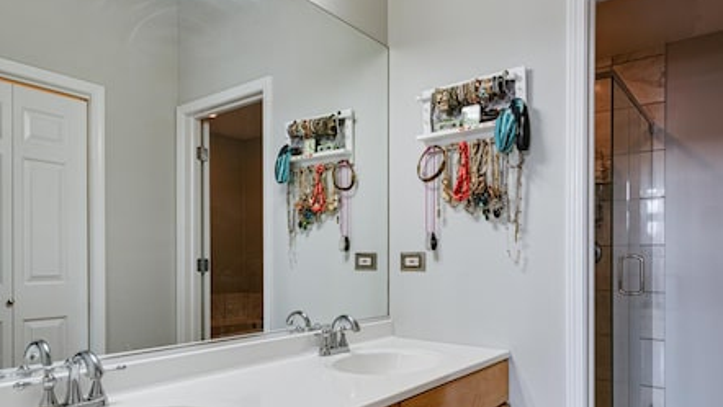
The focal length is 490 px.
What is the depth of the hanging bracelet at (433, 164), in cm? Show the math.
Endpoints: (432, 144), (432, 182)
Physical size ≈ 15.5 cm
Size in the image = 182 − 144 = 38 px
Distance = focal length × physical size / size in the image = 490 × 15.5 / 38 = 199.9 cm
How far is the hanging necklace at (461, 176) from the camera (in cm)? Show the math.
Endpoints: (466, 141), (459, 202)
Physical size ≈ 24.1 cm
Size in the image = √((466 − 459)² + (202 − 141)²) = 61 px
Distance = focal length × physical size / size in the image = 490 × 24.1 / 61 = 193.6 cm
